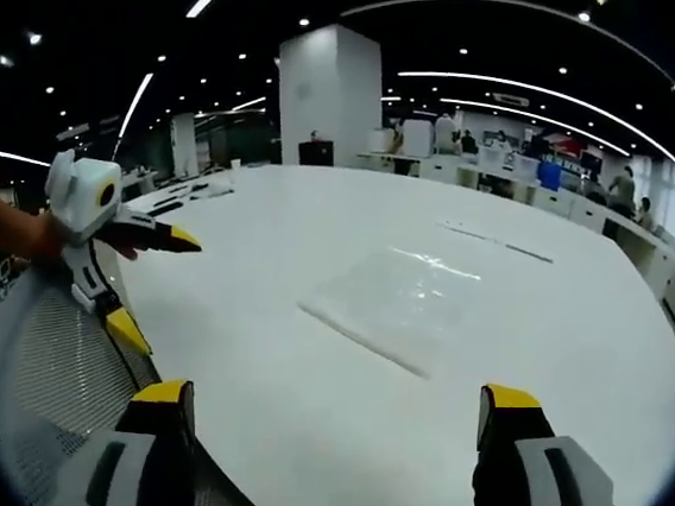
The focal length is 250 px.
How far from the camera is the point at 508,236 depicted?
0.509 meters

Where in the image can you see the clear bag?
(399, 299)

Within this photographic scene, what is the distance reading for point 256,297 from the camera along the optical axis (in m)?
0.305

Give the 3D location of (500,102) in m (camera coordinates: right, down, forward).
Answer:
(3.480, -3.255, 3.778)

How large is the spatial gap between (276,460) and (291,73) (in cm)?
311.9

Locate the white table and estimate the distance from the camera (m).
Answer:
[310, 436], 0.149 m

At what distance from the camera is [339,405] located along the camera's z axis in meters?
0.175

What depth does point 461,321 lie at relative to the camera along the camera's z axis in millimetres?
263

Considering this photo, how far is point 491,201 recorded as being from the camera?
0.838m

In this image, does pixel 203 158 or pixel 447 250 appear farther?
pixel 203 158

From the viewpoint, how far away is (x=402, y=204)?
69.9 cm

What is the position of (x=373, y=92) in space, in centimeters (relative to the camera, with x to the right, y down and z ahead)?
(42.8, -190.3, 248.9)

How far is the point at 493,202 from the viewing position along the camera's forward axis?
0.825 m

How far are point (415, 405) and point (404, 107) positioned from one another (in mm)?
5483

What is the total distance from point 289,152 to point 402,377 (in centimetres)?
287.6

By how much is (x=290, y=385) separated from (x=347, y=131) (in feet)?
8.537

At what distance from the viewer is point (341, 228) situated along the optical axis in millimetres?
523

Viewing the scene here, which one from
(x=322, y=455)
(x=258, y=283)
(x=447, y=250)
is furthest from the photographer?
(x=447, y=250)

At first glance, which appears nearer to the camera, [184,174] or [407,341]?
[407,341]
